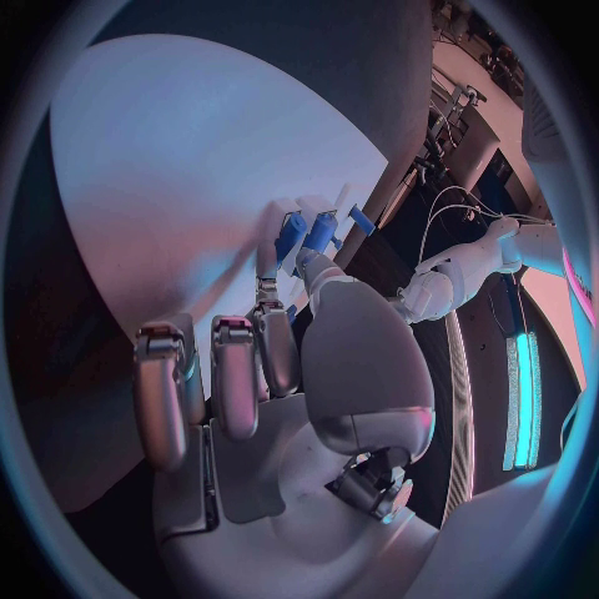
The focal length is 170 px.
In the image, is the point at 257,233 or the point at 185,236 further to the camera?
the point at 257,233

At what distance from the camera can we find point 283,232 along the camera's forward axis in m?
0.118

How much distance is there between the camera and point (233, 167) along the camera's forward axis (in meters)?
0.073

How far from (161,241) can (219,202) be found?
0.111ft

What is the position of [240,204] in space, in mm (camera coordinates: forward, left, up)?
(92, 33, 46)

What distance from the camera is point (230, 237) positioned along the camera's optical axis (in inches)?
4.05

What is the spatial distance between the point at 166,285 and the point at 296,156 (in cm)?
10.5

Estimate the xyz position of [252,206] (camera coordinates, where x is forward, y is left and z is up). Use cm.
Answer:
(10.1, 2.8, 4.8)

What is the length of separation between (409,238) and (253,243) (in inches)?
114.34

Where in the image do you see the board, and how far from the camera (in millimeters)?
(175, 175), 52 millimeters

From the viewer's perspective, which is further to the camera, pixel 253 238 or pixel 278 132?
pixel 253 238

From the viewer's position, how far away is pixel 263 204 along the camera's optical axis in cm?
10.7

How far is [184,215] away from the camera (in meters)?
0.067

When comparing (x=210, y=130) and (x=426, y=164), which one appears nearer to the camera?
(x=210, y=130)

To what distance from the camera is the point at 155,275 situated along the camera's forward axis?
0.232ft

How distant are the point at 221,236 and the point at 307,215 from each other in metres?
0.071

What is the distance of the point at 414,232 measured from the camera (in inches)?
85.06

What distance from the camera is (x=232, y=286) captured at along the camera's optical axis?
0.140 m
